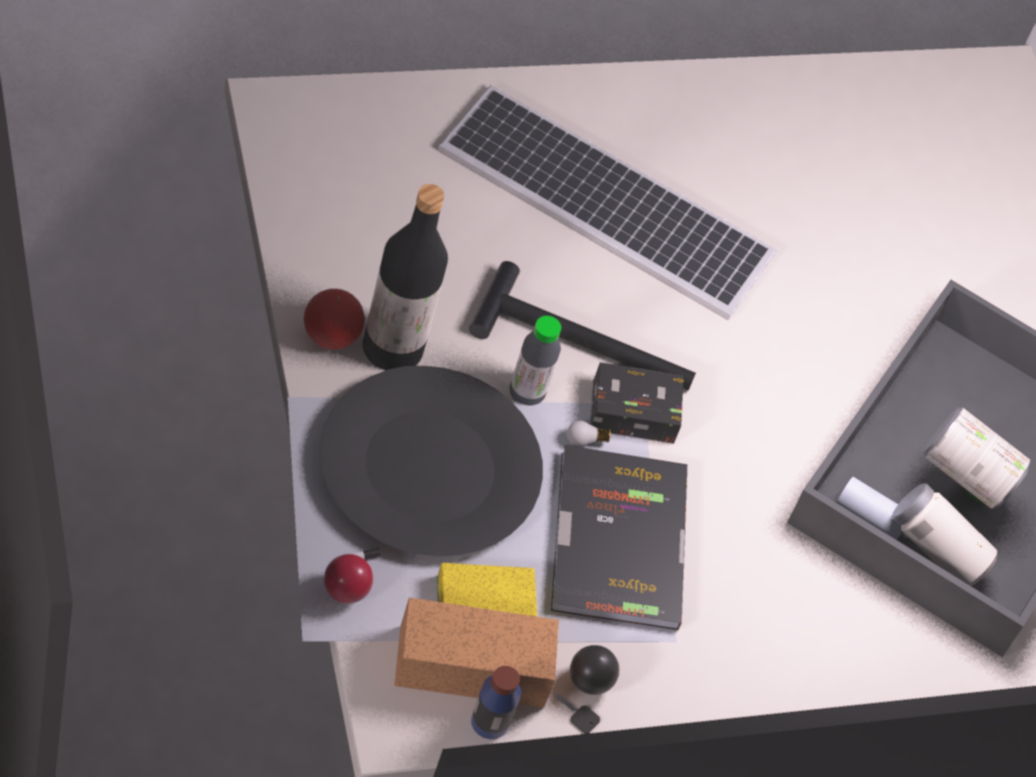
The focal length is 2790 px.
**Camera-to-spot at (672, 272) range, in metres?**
In camera coordinates, the spot at (672, 272) has a depth of 3.52 metres.

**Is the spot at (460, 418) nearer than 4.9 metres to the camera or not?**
Yep

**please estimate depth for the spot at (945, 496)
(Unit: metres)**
The z-distance from the camera to the spot at (945, 496) is 3.41 metres.

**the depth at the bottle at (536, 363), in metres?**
By my estimate, the bottle at (536, 363) is 3.31 metres from the camera.

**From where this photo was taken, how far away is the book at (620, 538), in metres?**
By my estimate, the book at (620, 538) is 3.28 metres from the camera.

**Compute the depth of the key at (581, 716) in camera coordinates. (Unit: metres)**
The key at (581, 716) is at a depth of 3.15 metres.

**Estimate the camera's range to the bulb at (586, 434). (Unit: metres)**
The z-distance from the camera to the bulb at (586, 434) is 3.34 metres.

